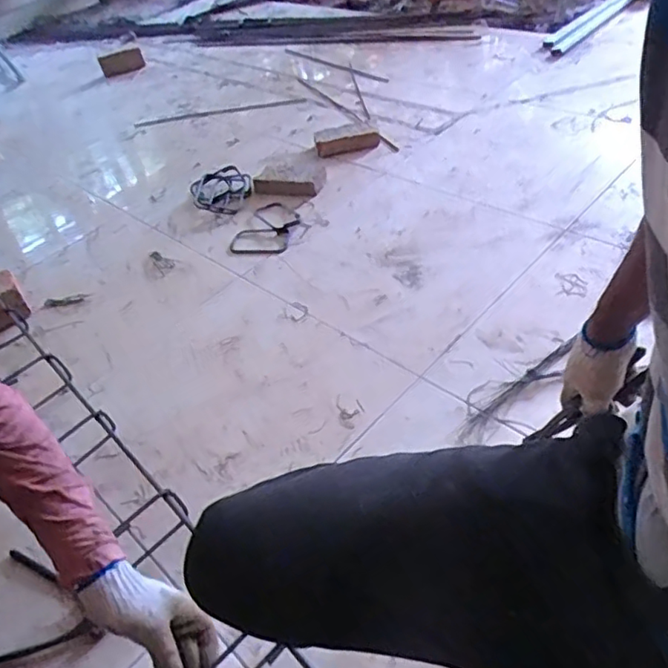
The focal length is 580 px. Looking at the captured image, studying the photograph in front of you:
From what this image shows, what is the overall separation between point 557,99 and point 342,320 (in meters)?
1.027

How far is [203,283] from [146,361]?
23.6cm

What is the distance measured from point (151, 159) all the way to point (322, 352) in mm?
943

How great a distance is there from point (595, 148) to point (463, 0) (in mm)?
1479

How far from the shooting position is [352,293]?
1177 millimetres

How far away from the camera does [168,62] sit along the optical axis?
204.2 cm

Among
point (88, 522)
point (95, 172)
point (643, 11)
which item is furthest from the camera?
point (643, 11)

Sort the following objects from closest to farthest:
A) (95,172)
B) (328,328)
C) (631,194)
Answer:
(328,328) < (631,194) < (95,172)

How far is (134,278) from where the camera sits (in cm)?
129.2

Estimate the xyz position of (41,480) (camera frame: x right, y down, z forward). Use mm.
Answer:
(-321, 161, 638)

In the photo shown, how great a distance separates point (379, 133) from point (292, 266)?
617 millimetres

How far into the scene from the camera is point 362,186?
1491 millimetres

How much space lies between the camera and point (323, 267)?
1.258 metres

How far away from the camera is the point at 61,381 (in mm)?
1023

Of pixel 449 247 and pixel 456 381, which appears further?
pixel 449 247

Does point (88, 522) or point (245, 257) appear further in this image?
point (245, 257)

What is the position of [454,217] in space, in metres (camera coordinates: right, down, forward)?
(0.277, -0.267, 1.335)

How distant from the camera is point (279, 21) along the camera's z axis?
2.478m

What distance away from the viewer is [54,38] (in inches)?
74.16

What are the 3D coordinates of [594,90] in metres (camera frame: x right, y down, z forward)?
(0.727, -0.681, 1.623)

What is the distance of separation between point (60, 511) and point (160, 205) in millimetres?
989

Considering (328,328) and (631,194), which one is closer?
(328,328)

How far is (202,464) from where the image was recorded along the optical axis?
92.2 cm
